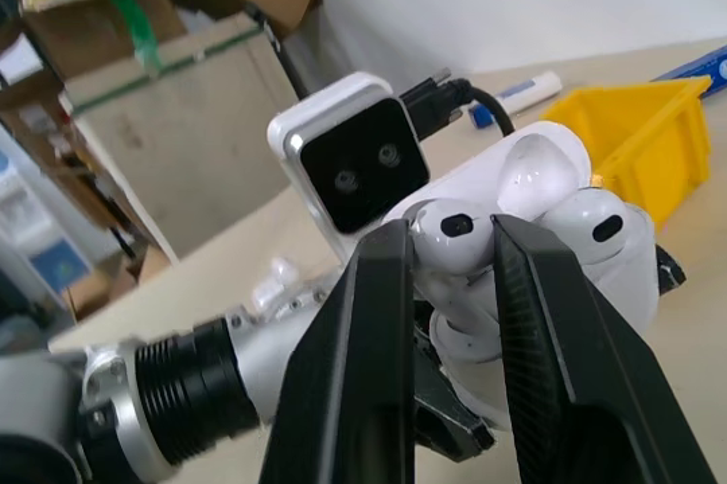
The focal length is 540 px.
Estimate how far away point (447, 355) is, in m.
0.12
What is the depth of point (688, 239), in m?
0.34
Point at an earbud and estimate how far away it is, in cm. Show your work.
Pixel: (453, 230)
Edges: (451, 199), (451, 273)
Span in the image = 273 − 199 = 74 px
Real span ≈ 1.4 cm
Depth = focal length × real span ÷ span in the image = 540 × 1.4 ÷ 74 = 10.2 cm
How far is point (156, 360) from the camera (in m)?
0.23
